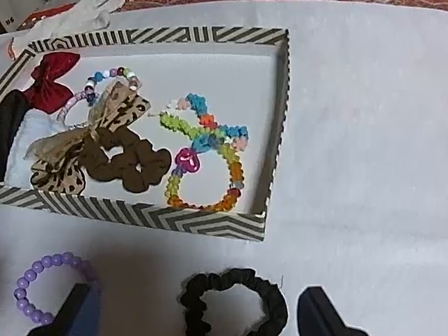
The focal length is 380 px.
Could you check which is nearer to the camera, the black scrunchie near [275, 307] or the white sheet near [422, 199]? The black scrunchie.
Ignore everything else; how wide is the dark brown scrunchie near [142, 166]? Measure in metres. About 0.044 metres.
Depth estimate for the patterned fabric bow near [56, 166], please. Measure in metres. About 0.284 metres.
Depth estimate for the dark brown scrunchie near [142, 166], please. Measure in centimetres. About 30.2 centimetres.
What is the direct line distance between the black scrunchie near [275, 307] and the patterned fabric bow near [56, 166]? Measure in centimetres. About 19.4 centimetres.
